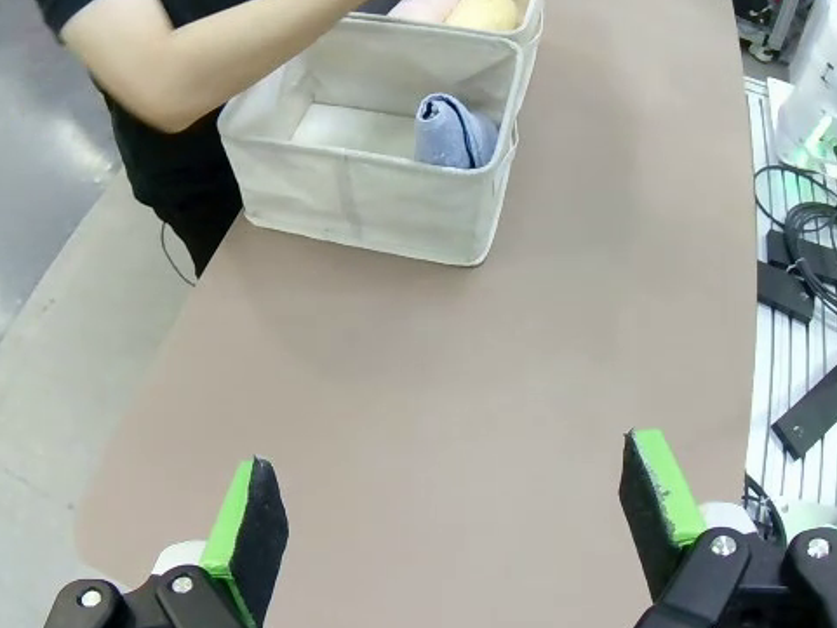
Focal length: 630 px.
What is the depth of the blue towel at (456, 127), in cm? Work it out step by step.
True size ≈ 5.9 cm
Endpoints: (452, 165), (460, 101)
Size in pixels = √((460 - 452)² + (165 - 101)²) = 64 px
Distance from the camera = focal length · true size / size in pixels = 630 · 5.9 / 64 = 58.1 cm
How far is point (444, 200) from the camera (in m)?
0.585
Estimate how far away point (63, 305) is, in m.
1.705
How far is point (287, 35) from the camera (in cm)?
48.6
